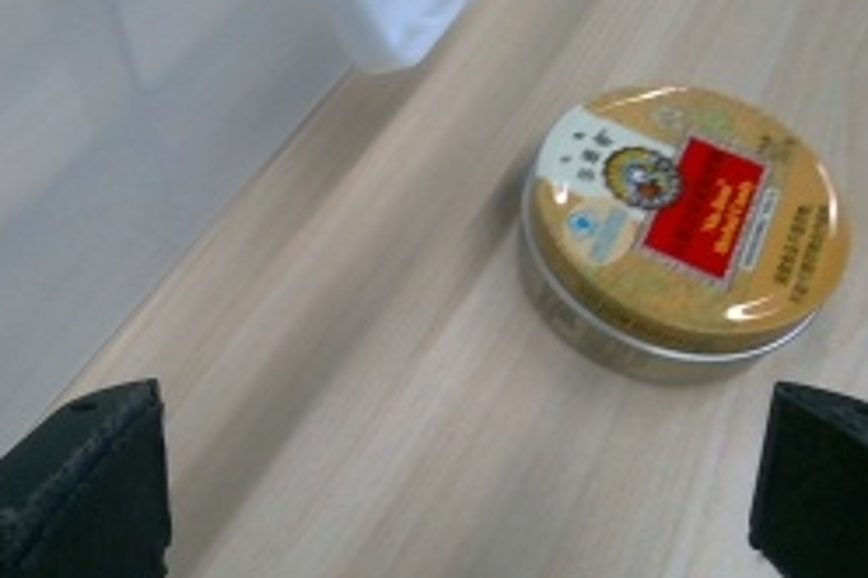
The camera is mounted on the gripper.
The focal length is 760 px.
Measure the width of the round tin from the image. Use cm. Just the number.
7.0
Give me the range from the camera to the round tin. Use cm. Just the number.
16.3
